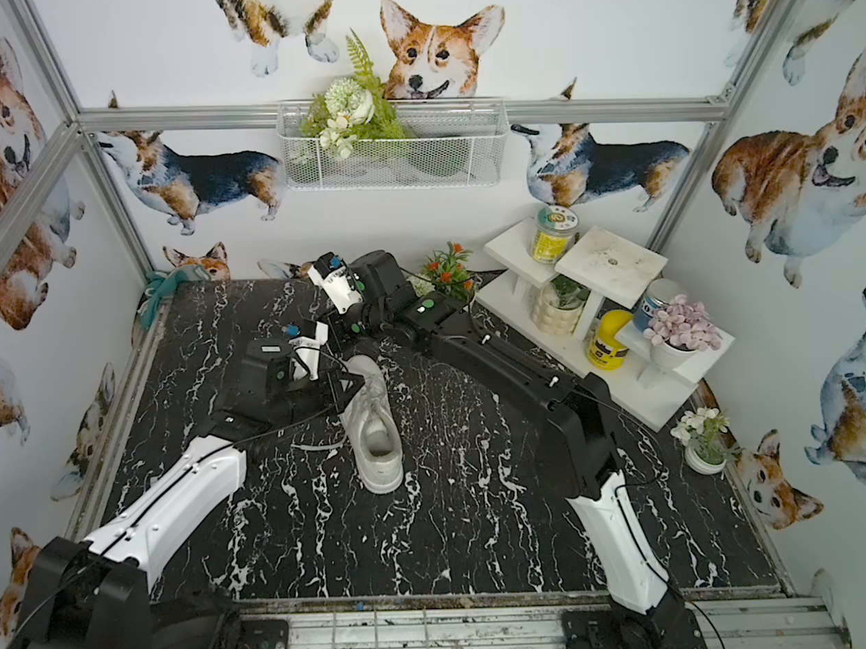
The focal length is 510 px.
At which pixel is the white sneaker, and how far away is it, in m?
(371, 417), 0.899 m
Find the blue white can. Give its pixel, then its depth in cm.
(658, 293), 87.2 cm
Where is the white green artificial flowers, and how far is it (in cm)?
(353, 107), 79.2 cm
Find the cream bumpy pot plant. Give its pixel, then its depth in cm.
(556, 311), 106.9 cm
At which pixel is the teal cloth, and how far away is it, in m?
(160, 284), 1.207 m
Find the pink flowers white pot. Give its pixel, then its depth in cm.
(683, 327), 80.4 cm
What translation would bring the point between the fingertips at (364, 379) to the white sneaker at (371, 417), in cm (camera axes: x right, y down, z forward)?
1.1, 7.4, 7.8
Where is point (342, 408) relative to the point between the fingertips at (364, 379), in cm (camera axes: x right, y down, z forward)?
-2.7, 2.9, -9.9
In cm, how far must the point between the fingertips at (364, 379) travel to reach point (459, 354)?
22.5
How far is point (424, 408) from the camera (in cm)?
101.7
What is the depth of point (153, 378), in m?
1.071
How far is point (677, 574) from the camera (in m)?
0.819
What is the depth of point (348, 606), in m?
0.806
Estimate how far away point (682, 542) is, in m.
0.852
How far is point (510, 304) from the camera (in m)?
1.177
